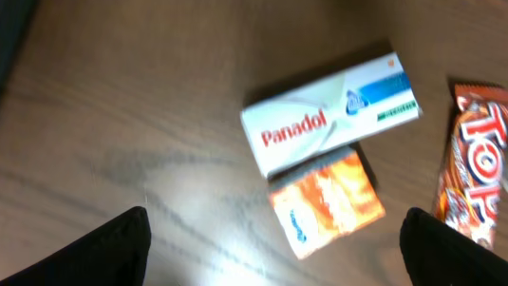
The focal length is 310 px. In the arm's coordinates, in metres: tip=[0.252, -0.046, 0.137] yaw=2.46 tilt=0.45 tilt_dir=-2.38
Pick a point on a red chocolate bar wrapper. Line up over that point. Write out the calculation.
Red chocolate bar wrapper: pixel (469, 180)
Going straight down, the gripper lands at: (262, 159)
Offset right in the picture ≈ 0.156 m
Offset up in the picture ≈ -0.014 m
Picture right, in the arm's axes = (cos(yaw), sin(yaw)) = (cos(2.46), sin(2.46)) = (-0.777, 0.630)
Picture up, in the arm's axes = (-sin(yaw), cos(yaw)) = (-0.630, -0.777)
Move = offset right × picture right + offset up × picture up = 0.156 × (-0.777, 0.630) + (-0.014) × (-0.630, -0.777) = (-0.112, 0.109) m
New position = tip + move = (0.252, -0.046) + (-0.112, 0.109) = (0.140, 0.063) m
Length of the move = √((-0.112)² + 0.109²) = 0.156 m
Lined up before moving (within 0.02 m)? 0.156 ≥ 0.02, so no
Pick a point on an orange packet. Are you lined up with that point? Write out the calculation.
Orange packet: pixel (326, 203)
Going straight down, the gripper lands at: (262, 159)
Offset right in the picture ≈ 0.046 m
Offset up in the picture ≈ -0.030 m
Picture right, in the arm's axes = (cos(yaw), sin(yaw)) = (cos(2.46), sin(2.46)) = (-0.777, 0.630)
Picture up, in the arm's axes = (-sin(yaw), cos(yaw)) = (-0.630, -0.777)
Move = offset right × picture right + offset up × picture up = 0.046 × (-0.777, 0.630) + (-0.030) × (-0.630, -0.777) = (-0.017, 0.052) m
New position = tip + move = (0.252, -0.046) + (-0.017, 0.052) = (0.235, 0.006) m
Length of the move = √((-0.017)² + 0.052²) = 0.055 m
Lined up (within 0.02 m)? 0.055 ≥ 0.02, so no
